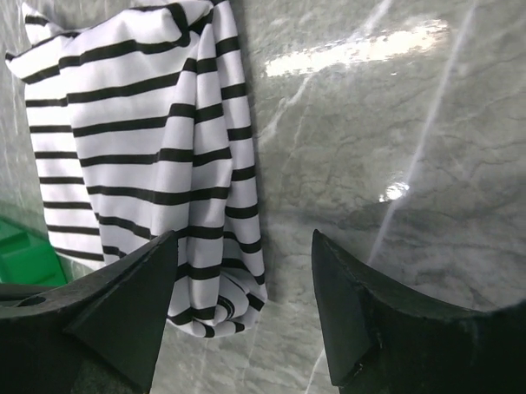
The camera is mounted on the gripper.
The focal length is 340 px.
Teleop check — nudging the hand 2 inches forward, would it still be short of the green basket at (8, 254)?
yes
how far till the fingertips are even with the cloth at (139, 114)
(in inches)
about 2.4 inches
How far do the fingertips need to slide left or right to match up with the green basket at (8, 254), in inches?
10.3 inches to the left
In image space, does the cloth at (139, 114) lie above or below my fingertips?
above
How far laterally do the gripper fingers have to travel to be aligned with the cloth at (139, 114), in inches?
2.1 inches to the left
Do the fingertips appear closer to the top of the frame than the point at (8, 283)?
yes
